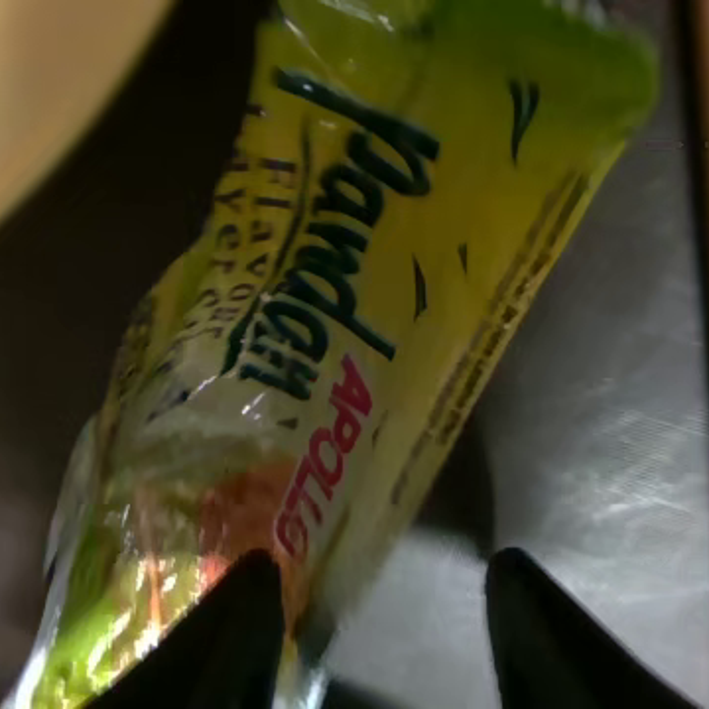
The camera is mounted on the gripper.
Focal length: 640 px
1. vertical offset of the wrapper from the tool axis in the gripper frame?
64 mm up
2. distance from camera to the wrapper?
roughly 77 mm
